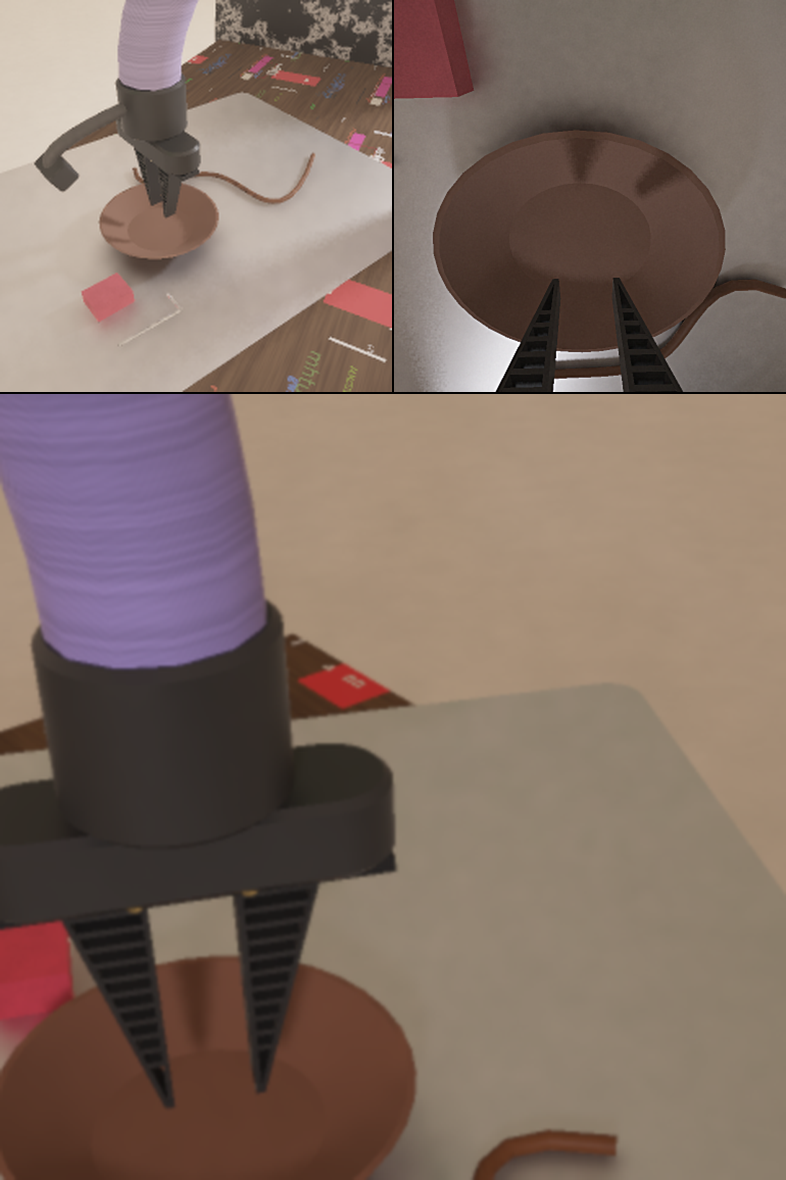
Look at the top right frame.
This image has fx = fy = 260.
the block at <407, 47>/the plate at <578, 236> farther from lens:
The plate
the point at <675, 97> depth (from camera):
5 inches
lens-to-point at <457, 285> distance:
6 inches
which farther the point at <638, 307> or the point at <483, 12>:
The point at <638, 307>
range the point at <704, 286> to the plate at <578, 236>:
3 inches
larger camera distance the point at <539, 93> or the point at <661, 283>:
The point at <661, 283>
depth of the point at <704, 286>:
6 inches
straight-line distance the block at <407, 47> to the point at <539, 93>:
2 inches
